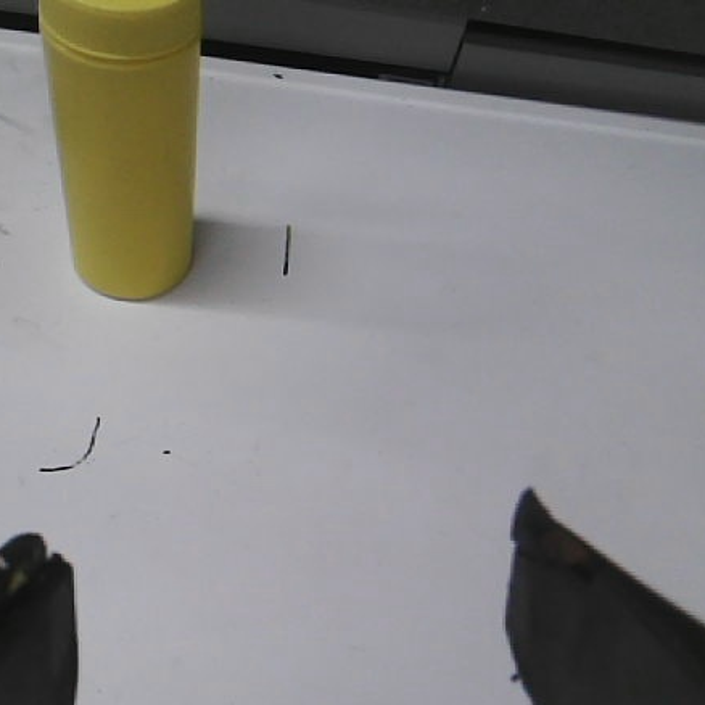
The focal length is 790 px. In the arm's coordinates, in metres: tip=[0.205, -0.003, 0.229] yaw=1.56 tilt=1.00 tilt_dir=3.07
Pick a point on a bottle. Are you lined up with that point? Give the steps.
Bottle: pixel (123, 57)
Spot straight below the gripper: below the picture
Error right in the picture ≈ -0.051 m
Error up in the picture ≈ 0.224 m
Picture right, in the arm's axes = (cos(yaw), sin(yaw)) = (cos(1.56), sin(1.56)) = (0.011, 1.000)
Picture up, in the arm's axes = (-sin(yaw), cos(yaw)) = (-1.000, 0.011)
Move = error right · picture right + error up · picture up = -0.051 · (0.011, 1.000) + 0.224 · (-1.000, 0.011) = (-0.225, -0.049) m
New position = tip + move = (0.205, -0.003) + (-0.225, -0.049) = (-0.020, -0.052) m
Distance to move = √((-0.225)² + (-0.049)²) = 0.230 m
Lined up (within 0.02 m)? 0.230 ≥ 0.02, so no
